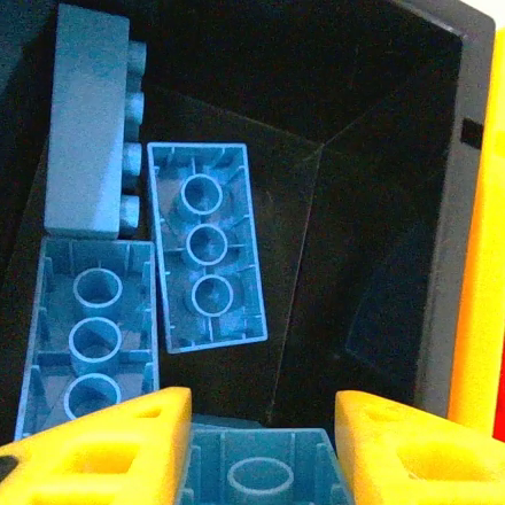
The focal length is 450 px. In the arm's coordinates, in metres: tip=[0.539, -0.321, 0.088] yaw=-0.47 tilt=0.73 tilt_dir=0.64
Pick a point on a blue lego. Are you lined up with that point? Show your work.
Blue lego: pixel (259, 488)
Going straight down, the gripper lands at: (196, 381)
Offset right in the picture ≈ -0.002 m
Offset up in the picture ≈ -0.013 m
Picture right, in the arm's axes = (cos(yaw), sin(yaw)) = (cos(-0.47), sin(-0.47)) = (0.892, -0.453)
Picture up, in the arm's axes = (-sin(yaw), cos(yaw)) = (0.453, 0.892)
Move = offset right × picture right + offset up × picture up = -0.002 × (0.892, -0.453) + (-0.013) × (0.453, 0.892) = (-0.008, -0.011) m
Target = tip + move = (0.539, -0.321) + (-0.008, -0.011) = (0.531, -0.332) m
Distance to move = √((-0.008)² + (-0.011)²) = 0.014 m
Lined up (within 0.02 m)? 0.014 < 0.02, so yes
